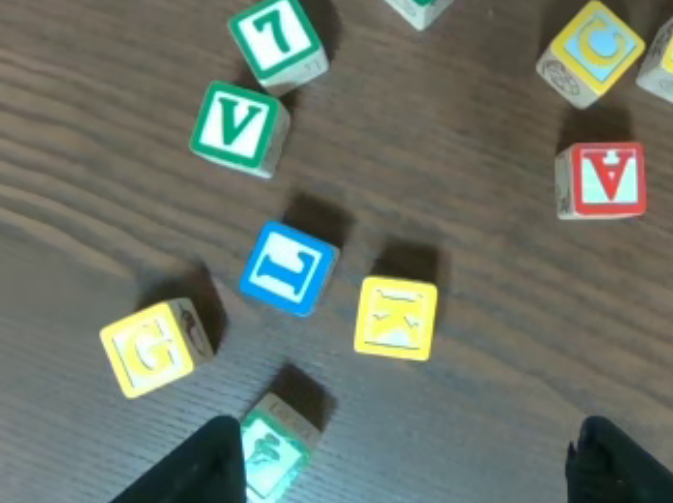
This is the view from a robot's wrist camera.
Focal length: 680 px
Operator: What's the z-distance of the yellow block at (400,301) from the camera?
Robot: 266 mm
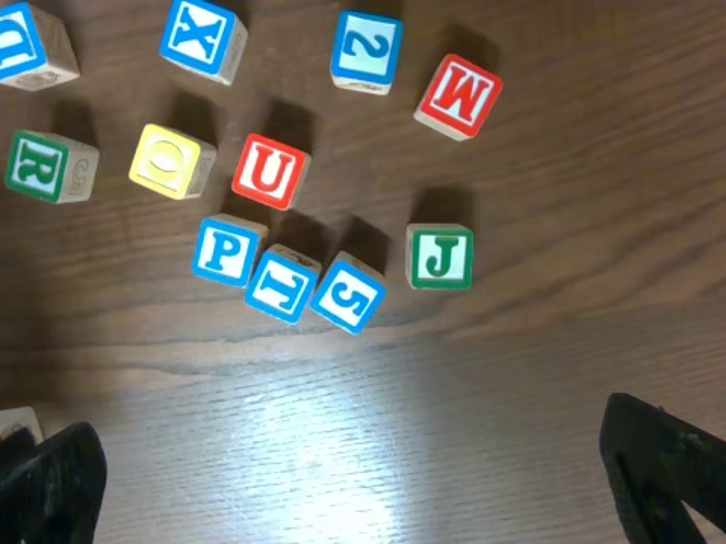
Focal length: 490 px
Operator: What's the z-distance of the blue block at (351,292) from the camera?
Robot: 250 mm
